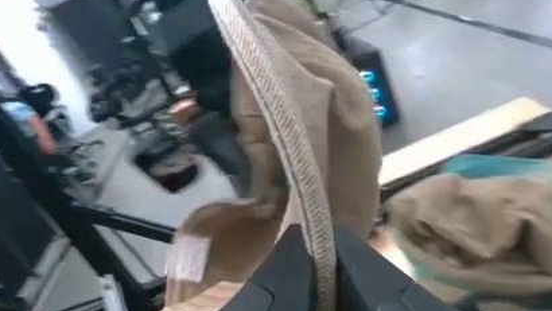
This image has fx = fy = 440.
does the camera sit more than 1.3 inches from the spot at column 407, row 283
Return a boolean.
True
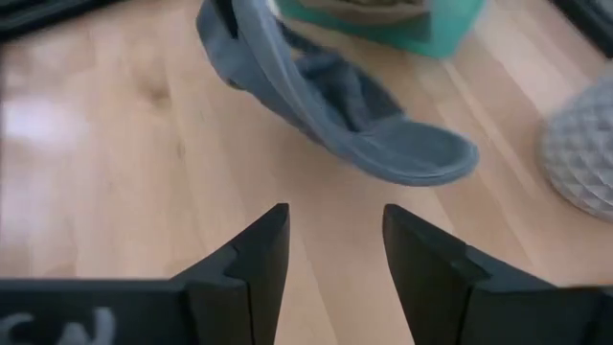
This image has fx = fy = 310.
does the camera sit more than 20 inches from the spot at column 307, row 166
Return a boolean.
False
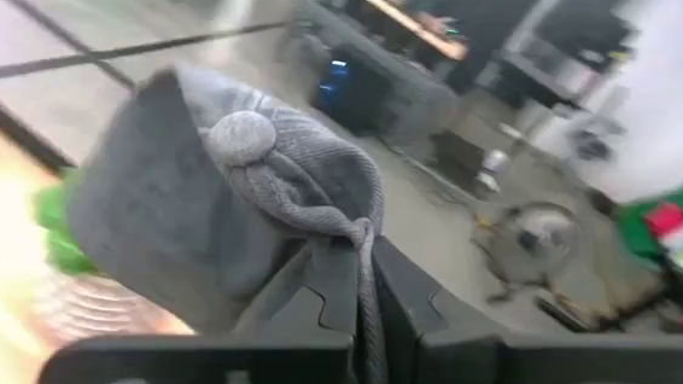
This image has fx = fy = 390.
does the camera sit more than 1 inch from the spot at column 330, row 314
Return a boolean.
True
